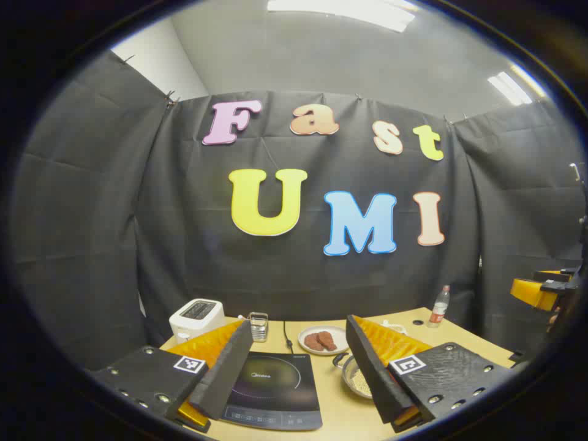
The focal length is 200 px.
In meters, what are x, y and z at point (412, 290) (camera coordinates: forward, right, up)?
(0.841, 0.628, -0.418)

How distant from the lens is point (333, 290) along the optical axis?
0.832 m

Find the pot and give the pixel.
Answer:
[355, 378]

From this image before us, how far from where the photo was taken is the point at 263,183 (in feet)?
2.745

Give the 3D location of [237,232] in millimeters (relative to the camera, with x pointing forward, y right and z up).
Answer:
(823, -246, -58)

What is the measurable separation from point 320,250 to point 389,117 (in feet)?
3.085

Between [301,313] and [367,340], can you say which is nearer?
[367,340]

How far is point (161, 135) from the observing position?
0.795m

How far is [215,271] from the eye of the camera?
81.1cm

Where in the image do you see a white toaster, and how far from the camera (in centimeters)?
(196,315), 50.3 centimeters

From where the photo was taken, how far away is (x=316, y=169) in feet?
2.796

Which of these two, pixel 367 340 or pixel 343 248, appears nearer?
pixel 367 340

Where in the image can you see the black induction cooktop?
[273,389]

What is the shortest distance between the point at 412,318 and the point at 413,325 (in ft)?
0.253

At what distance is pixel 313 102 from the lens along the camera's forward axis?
0.870 meters

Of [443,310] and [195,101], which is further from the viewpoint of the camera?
[195,101]

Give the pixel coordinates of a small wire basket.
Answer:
[258,326]

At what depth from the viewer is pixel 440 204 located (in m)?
0.866

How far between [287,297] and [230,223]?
1.496ft

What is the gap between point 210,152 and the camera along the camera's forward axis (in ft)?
2.739

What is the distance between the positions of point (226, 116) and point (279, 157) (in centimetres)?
40.9
